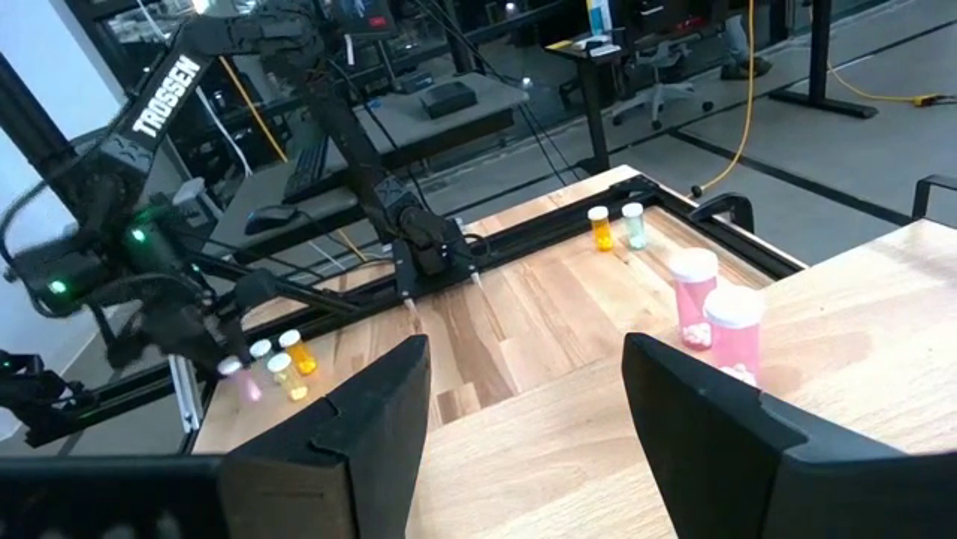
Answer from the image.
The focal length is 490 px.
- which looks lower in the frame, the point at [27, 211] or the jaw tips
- The jaw tips
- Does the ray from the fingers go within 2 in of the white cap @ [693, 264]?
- No
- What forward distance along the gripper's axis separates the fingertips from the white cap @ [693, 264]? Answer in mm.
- Approx. 164 mm
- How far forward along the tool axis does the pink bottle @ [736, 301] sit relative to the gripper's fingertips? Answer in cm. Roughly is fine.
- Approx. 13 cm
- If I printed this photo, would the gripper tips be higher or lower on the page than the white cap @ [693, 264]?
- Lower
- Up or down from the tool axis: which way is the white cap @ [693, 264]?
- Down
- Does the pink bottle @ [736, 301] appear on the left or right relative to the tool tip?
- Right
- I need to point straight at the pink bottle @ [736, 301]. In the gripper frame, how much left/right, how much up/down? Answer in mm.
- Right 114 mm; down 45 mm
